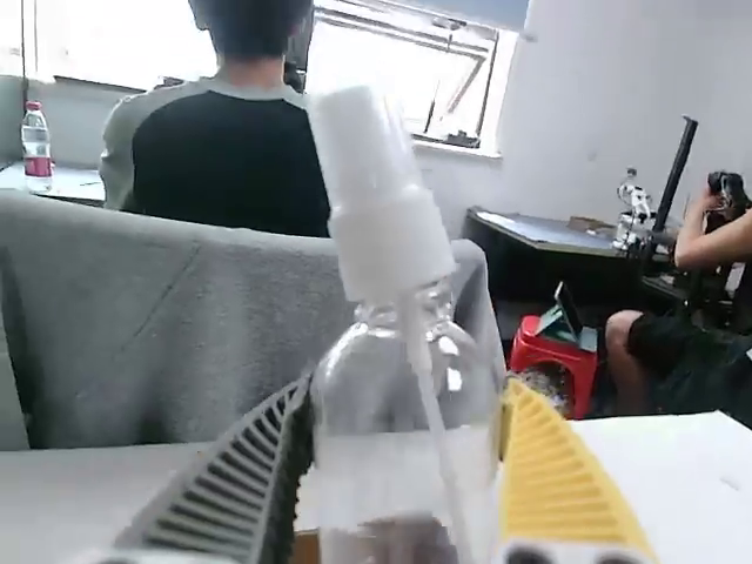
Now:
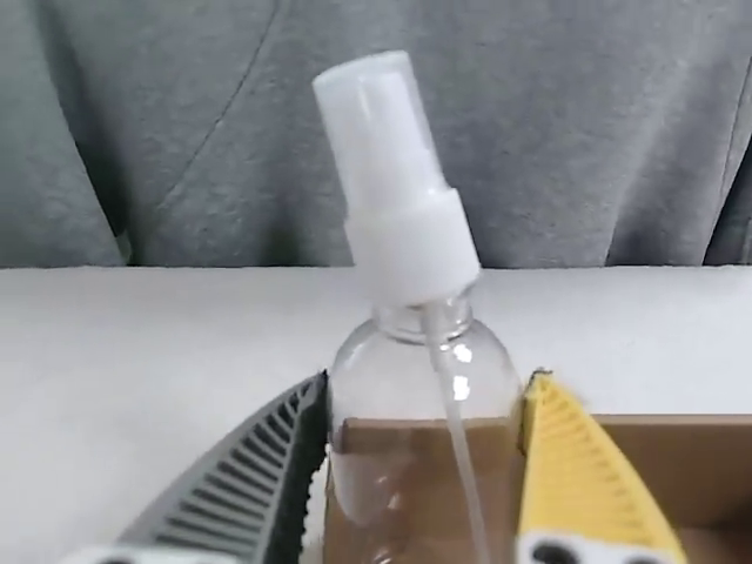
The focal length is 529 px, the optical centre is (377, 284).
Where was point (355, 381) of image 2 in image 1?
moved
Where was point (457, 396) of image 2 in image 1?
moved
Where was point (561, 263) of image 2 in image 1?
hidden
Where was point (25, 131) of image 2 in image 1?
out of view
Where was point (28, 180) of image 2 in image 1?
out of view
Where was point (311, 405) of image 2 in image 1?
on the gripper
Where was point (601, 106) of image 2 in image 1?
hidden
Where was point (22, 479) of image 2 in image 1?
out of view
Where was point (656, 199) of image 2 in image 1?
hidden
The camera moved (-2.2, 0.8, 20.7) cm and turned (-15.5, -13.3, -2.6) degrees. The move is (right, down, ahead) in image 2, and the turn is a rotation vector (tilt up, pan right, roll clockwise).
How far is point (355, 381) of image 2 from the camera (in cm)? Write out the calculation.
Match in image 1: it moved, so can't triangulate
Estimated depth ≈ 11.0 cm
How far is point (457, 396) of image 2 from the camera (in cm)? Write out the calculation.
Match in image 1: it moved, so can't triangulate
Estimated depth ≈ 10.4 cm
